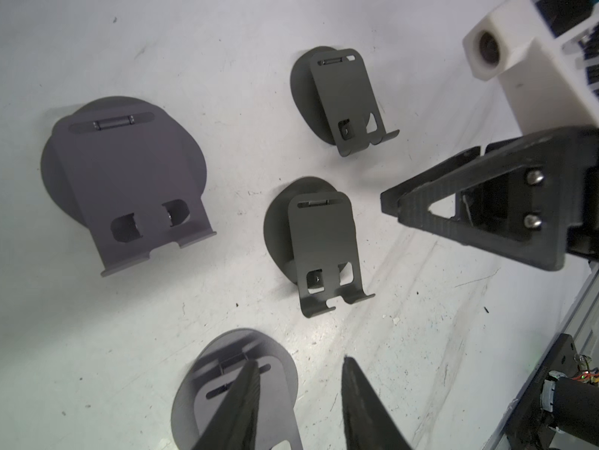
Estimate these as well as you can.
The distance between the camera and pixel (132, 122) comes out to 0.141 m.
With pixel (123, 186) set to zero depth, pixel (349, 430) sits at -0.056 m.
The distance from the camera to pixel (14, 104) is 0.131 m.
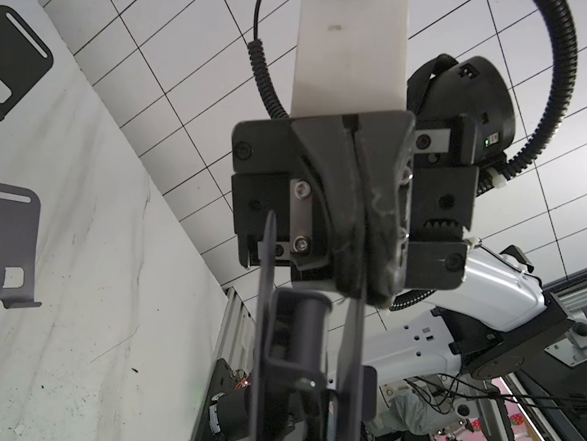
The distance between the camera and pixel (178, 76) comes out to 0.636 m.
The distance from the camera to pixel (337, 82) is 0.150 m.
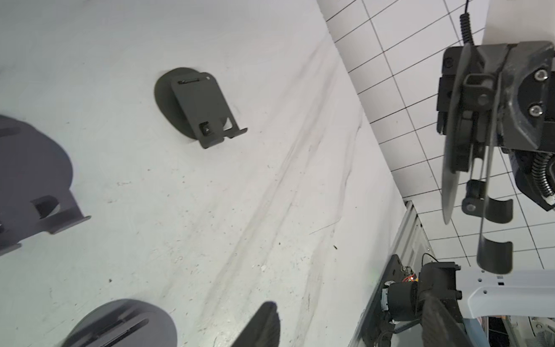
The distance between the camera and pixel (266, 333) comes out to 0.080 m.
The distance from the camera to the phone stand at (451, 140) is 0.133 m.
